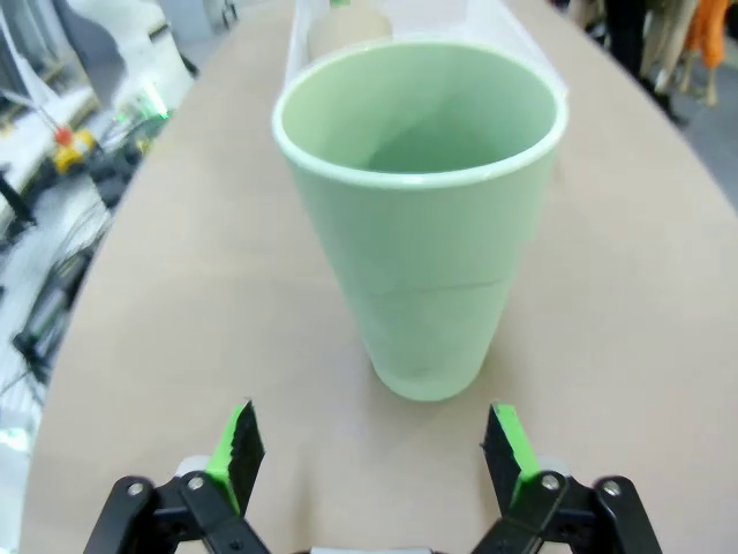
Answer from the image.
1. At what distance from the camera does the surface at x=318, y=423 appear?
Close to 225 millimeters.
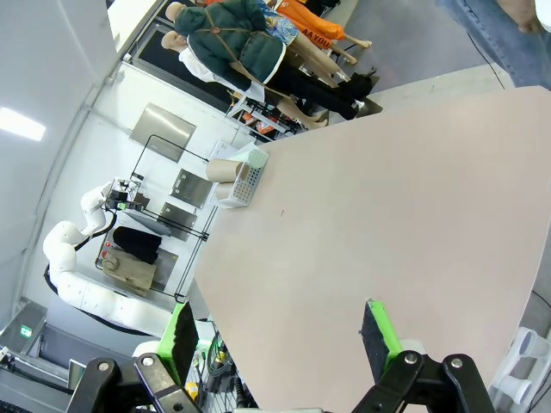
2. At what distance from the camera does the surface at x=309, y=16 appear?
Close to 2503 millimeters.
